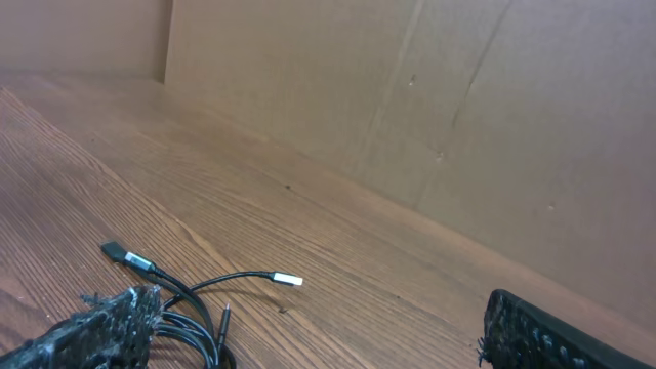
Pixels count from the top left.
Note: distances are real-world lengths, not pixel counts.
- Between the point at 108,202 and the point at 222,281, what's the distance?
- About 7.7 inches.
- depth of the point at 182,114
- About 31.1 inches.
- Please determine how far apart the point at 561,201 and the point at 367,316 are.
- About 15.0 inches.
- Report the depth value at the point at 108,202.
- About 16.4 inches.
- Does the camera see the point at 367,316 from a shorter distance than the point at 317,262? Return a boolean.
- True
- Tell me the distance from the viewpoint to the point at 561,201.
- About 20.5 inches.
